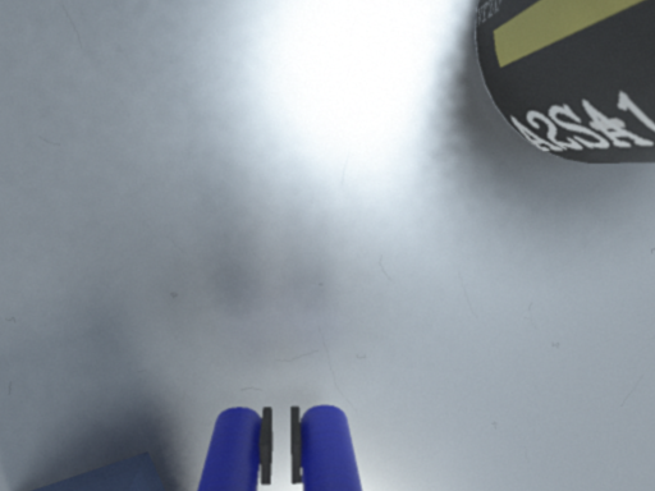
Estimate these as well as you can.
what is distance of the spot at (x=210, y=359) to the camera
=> 6.3 inches
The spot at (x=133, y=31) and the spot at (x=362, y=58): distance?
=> 2.5 inches
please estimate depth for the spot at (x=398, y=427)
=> 6.6 inches
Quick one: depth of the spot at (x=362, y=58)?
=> 5.9 inches
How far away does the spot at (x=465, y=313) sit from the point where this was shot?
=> 6.5 inches
